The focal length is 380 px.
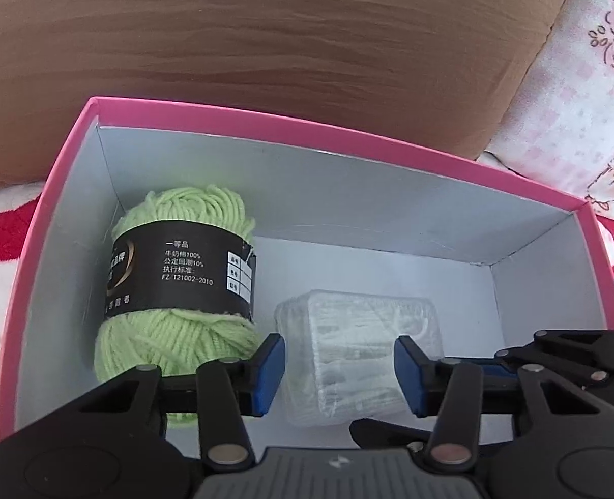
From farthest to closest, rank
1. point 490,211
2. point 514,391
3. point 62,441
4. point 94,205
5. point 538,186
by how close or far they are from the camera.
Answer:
point 490,211
point 538,186
point 94,205
point 514,391
point 62,441

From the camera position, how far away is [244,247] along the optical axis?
7.07 inches

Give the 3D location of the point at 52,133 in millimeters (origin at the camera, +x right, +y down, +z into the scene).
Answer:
(-152, -68, 180)

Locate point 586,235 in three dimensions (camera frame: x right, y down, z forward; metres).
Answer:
(0.174, -0.009, 0.191)

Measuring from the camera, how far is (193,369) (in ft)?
0.45

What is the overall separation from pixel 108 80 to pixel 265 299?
0.15 metres

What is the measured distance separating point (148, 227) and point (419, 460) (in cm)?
14.2

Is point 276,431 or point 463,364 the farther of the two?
point 276,431

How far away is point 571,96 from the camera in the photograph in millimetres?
251

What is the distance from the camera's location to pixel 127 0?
13.8 cm

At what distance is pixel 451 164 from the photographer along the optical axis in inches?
6.83

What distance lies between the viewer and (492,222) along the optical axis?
21.9 cm

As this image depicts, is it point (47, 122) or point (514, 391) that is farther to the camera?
point (47, 122)

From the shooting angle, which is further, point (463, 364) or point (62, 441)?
point (463, 364)

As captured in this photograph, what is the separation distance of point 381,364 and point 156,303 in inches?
3.77

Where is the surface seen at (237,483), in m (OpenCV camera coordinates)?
(-0.012, 0.038, 0.053)

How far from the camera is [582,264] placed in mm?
193

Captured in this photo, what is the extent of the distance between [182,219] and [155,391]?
0.10 m

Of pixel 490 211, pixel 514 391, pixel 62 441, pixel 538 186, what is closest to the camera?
pixel 62 441

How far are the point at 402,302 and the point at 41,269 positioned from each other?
6.09 inches

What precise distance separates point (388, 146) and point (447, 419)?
12.7 cm

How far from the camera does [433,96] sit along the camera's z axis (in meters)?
0.22

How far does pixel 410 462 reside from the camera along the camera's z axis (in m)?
0.06
